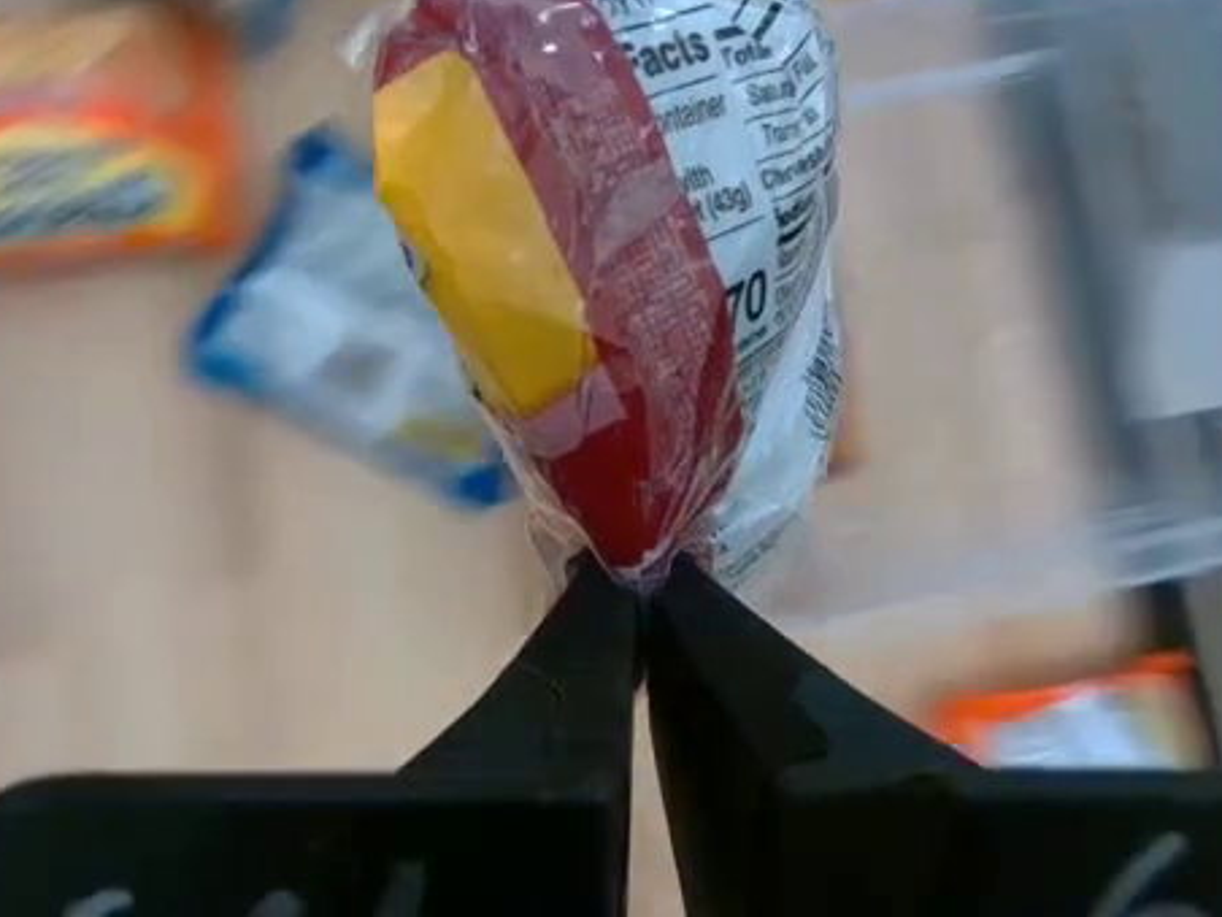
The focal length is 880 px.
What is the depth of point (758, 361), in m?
0.098
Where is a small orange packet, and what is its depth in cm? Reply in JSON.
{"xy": [66, 169], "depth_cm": 35.9}
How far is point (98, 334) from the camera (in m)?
0.386
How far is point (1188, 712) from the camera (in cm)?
38.0
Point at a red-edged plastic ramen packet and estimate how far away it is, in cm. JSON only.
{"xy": [606, 106], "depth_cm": 8.4}
